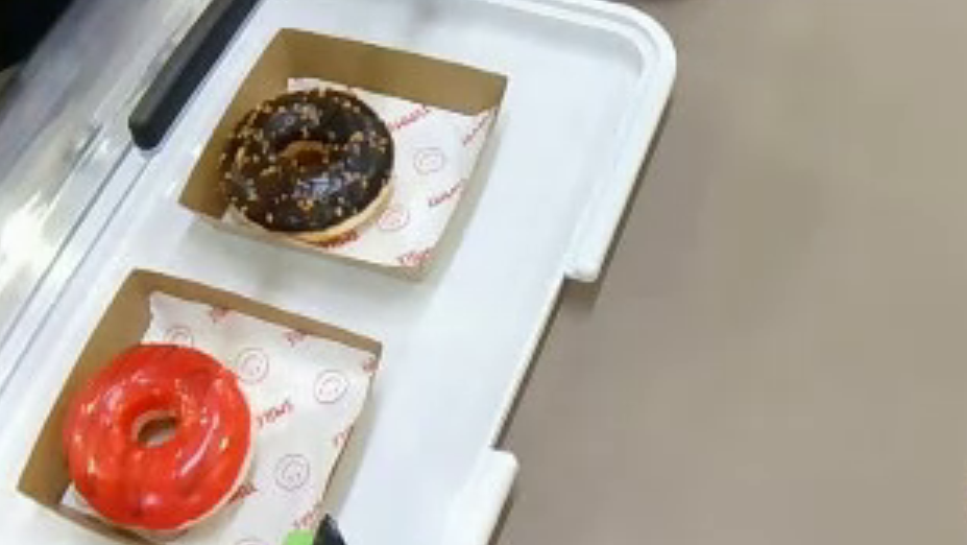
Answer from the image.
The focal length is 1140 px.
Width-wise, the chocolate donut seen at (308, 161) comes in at 4 in.
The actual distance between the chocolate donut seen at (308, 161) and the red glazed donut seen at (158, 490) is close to 8 in.
